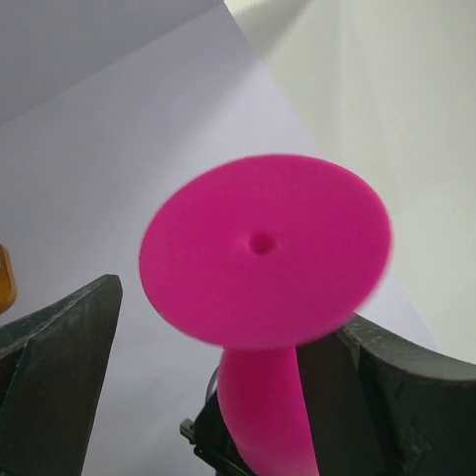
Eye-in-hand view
Prompt: The gripper needs to line up with the pink stem at column 265, row 406; what side-to-side move does that take? [centimetres]
Response: Right by 2 cm

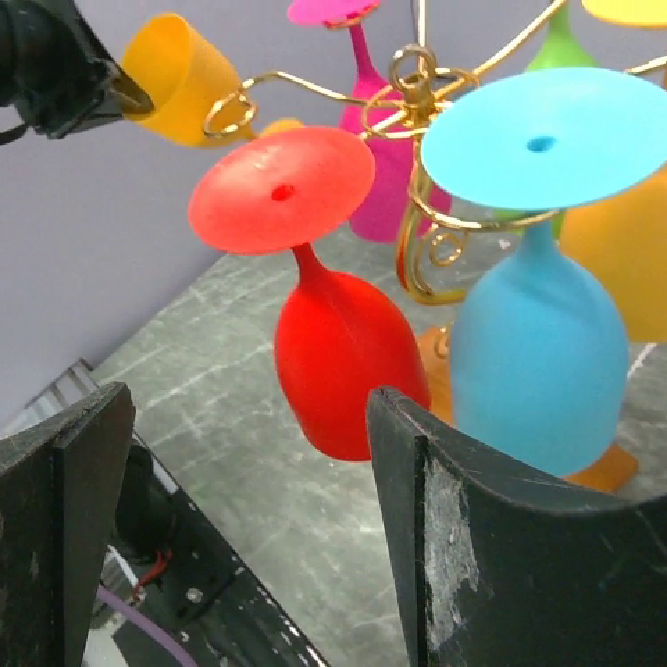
Prompt: The gripper needs to line up with the rack at column 416, row 84; what side-to-side move does that take? [centimetres]
Response: Right by 7 cm

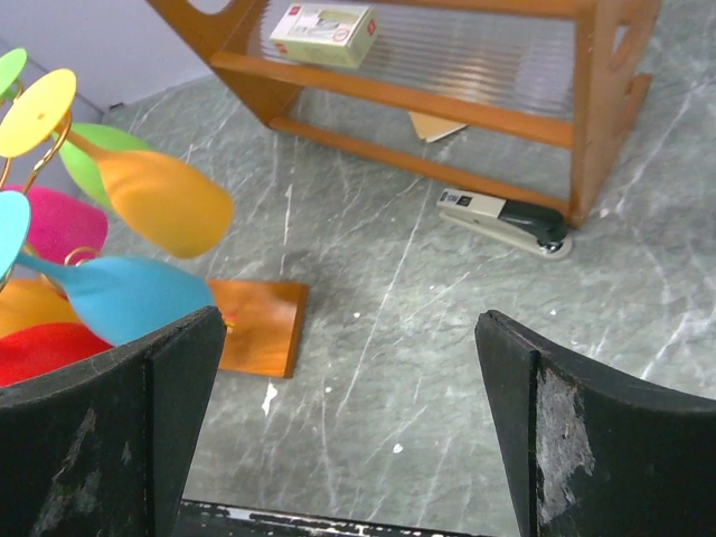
Prompt: The gripper needs to line up with the stapler; what side-to-side move does that take? [centimetres]
Response: Right by 15 cm

